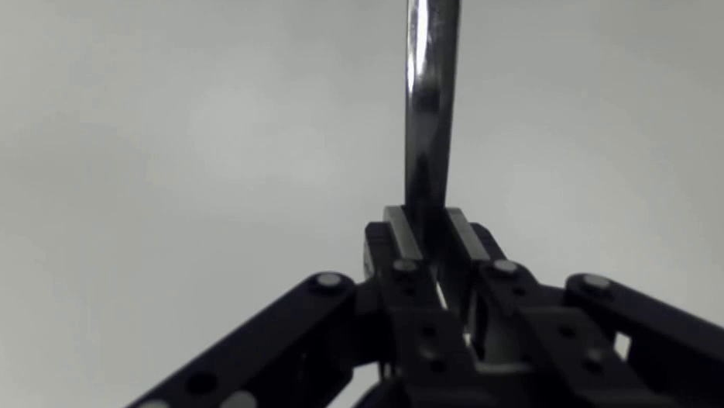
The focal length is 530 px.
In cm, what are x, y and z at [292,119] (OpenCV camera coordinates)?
(-3.2, -3.9, 24.2)

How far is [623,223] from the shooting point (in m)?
0.319

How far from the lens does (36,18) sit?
7.75 inches

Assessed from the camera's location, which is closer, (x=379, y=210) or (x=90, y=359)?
(x=379, y=210)

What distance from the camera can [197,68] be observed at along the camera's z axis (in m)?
0.219

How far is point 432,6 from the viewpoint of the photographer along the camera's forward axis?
14.1 centimetres

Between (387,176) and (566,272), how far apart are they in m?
0.146

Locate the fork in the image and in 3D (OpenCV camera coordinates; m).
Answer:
[434,46], at (0.020, -0.043, 0.146)

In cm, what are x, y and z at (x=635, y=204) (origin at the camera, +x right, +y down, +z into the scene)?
(15.0, 0.0, 30.7)

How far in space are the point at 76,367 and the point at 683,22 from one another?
40.2cm

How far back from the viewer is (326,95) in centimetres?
23.4

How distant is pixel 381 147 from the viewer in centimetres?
26.0

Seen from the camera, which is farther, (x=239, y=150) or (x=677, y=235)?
(x=677, y=235)

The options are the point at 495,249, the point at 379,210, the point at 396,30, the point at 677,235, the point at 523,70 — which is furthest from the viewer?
the point at 677,235

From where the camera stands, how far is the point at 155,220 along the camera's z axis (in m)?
0.282

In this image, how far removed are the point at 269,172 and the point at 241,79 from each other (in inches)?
2.18

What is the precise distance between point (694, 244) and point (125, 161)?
0.330 meters

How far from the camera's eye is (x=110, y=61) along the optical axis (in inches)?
8.38
